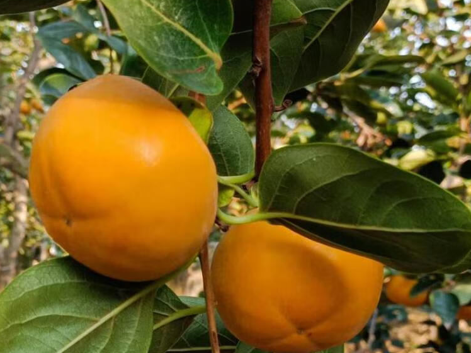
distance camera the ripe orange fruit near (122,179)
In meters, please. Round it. The estimated depth of the ripe orange fruit near (122,179) from the camera is 0.34m.
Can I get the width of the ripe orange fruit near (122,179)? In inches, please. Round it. The physical width of the ripe orange fruit near (122,179) comes out to 3in.
